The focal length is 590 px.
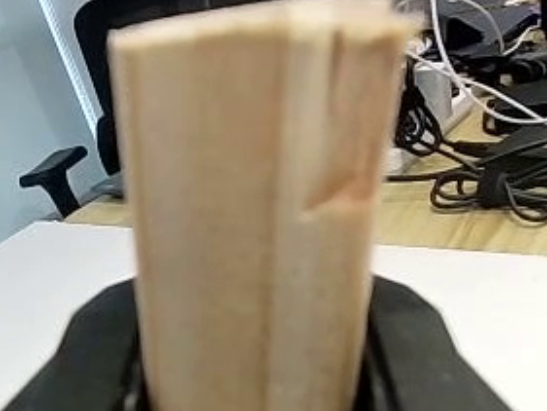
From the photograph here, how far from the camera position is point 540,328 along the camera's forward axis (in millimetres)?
344

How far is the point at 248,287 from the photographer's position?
0.061 m

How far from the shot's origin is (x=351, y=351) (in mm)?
66

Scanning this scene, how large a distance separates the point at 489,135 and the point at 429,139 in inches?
2.59

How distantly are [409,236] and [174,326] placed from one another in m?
0.449

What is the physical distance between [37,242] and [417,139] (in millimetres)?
439

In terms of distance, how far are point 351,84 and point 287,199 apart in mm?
12

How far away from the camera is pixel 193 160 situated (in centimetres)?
5.8

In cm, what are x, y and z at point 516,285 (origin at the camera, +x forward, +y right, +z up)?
(38.7, 15.8, -5.2)

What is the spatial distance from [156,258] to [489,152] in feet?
1.736

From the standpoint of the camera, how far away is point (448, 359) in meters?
0.068

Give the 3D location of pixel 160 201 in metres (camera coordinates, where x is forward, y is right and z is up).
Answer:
(0.060, -0.012, 0.000)

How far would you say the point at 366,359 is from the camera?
69 millimetres

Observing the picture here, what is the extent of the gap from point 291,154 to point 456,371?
1.24 inches

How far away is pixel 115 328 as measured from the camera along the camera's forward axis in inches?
2.83

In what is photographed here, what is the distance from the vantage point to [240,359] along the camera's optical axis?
6.3 cm

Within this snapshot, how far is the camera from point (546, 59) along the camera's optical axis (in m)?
0.755

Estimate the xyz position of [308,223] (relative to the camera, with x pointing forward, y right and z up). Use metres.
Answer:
(0.059, 0.003, -0.002)
